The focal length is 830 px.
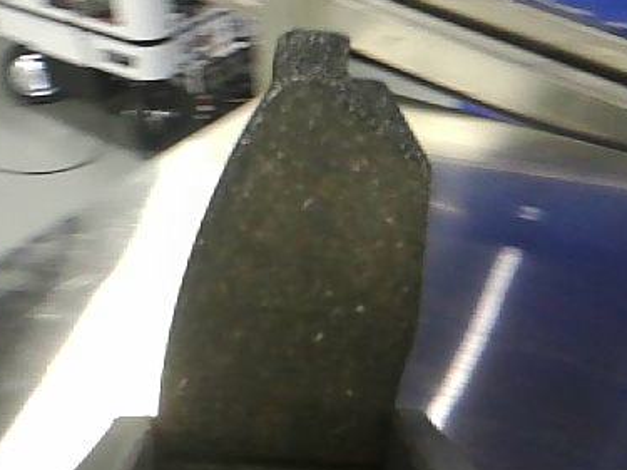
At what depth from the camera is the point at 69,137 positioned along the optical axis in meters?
2.43

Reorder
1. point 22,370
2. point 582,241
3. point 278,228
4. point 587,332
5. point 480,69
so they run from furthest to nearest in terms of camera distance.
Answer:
point 480,69, point 582,241, point 587,332, point 22,370, point 278,228

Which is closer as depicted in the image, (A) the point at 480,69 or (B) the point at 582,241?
(B) the point at 582,241

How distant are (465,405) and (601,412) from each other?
67mm

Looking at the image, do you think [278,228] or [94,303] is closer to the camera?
[278,228]

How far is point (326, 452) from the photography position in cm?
12.0

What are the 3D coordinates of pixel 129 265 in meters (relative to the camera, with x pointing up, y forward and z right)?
(-0.019, 0.510, -0.115)

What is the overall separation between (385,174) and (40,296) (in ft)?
1.33

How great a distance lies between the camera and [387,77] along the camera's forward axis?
742 mm

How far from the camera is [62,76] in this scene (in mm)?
2530

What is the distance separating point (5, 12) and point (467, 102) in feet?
6.78

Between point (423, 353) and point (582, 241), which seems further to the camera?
point (582, 241)

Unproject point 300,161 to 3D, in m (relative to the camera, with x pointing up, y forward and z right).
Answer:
(0.010, 0.115, -0.002)

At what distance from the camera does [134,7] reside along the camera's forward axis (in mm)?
2096

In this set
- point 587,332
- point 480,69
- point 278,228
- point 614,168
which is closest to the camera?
point 278,228

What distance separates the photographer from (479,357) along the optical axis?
0.45 meters

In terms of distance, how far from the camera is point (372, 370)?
0.391ft

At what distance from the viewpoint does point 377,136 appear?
11.6cm

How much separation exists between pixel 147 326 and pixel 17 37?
2.23m

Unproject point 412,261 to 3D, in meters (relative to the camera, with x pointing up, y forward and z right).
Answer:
(-0.004, 0.118, 0.014)

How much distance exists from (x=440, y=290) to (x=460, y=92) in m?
0.27

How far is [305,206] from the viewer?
11.6cm

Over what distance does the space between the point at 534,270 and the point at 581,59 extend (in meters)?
0.25
